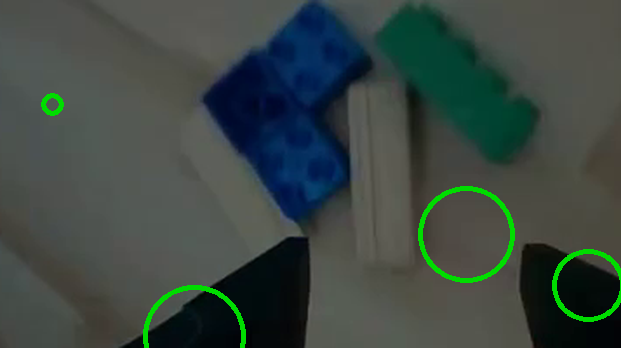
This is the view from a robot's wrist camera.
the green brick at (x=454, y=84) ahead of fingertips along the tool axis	10 cm
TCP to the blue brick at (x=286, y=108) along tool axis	13 cm
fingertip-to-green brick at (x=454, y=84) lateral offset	right by 2 cm
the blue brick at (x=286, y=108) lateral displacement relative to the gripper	left by 4 cm
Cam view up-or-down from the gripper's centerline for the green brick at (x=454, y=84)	up
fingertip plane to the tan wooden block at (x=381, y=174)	12 cm
